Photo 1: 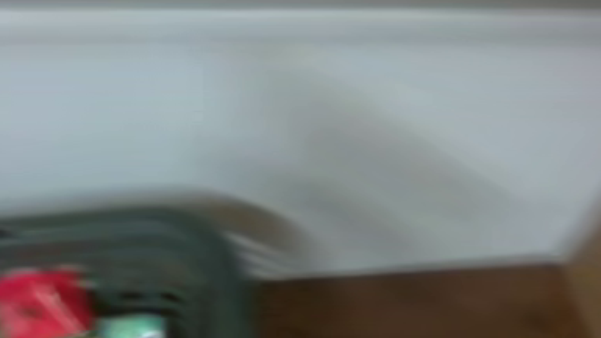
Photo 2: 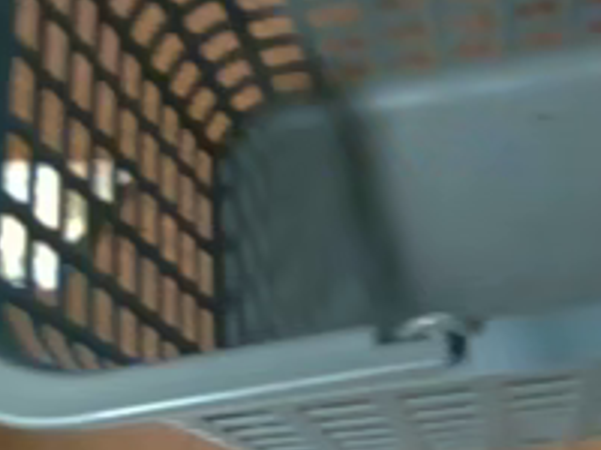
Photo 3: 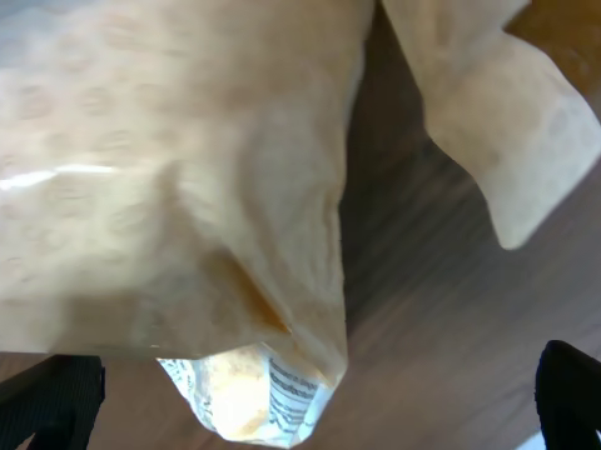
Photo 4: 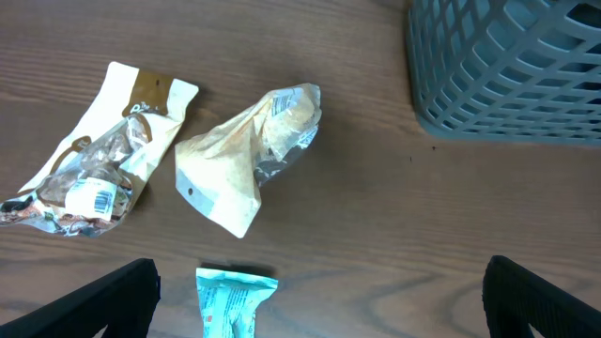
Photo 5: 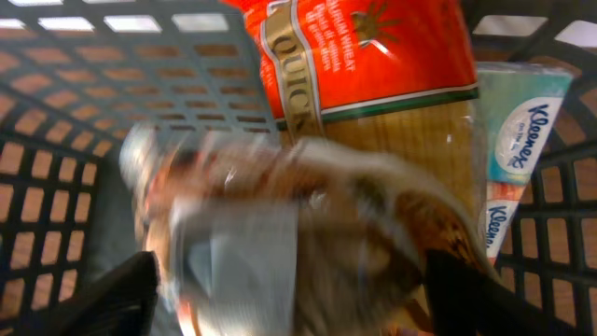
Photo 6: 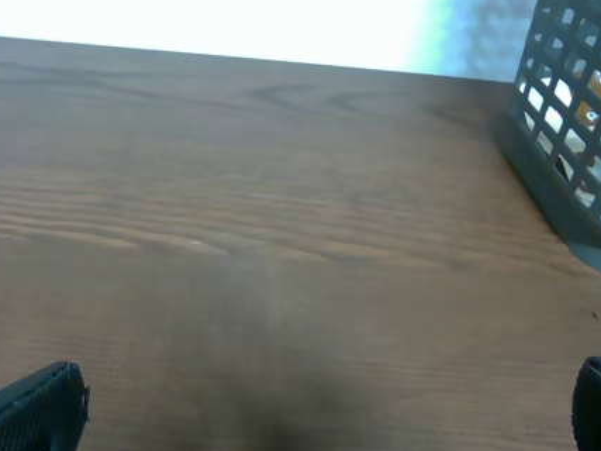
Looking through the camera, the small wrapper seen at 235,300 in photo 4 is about 28.7 centimeters away.
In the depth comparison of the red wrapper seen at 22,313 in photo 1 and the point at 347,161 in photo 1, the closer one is the red wrapper seen at 22,313 in photo 1.
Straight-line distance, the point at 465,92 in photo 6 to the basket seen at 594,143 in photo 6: 27.5 centimeters.
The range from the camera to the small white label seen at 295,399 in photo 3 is 15.4 centimeters.
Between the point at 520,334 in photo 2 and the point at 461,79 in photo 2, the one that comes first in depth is the point at 520,334 in photo 2.
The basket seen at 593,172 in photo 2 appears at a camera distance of 54.6 centimeters.
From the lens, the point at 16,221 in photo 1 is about 37.0 centimeters away.
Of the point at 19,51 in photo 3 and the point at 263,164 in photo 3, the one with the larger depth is the point at 263,164 in photo 3.
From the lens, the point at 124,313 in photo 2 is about 43.4 centimeters away.
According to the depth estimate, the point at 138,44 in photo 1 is 39.2 centimeters from the camera.
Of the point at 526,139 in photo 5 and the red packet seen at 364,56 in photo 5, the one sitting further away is the point at 526,139 in photo 5.
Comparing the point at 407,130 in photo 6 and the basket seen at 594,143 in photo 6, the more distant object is the point at 407,130 in photo 6.
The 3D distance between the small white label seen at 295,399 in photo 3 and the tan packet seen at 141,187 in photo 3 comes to 11.2 centimeters.
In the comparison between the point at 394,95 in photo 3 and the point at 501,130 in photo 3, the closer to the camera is the point at 501,130 in photo 3.
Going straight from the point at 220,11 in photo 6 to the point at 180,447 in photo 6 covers 49.8 centimeters.
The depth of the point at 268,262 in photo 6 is 32.0 centimeters.
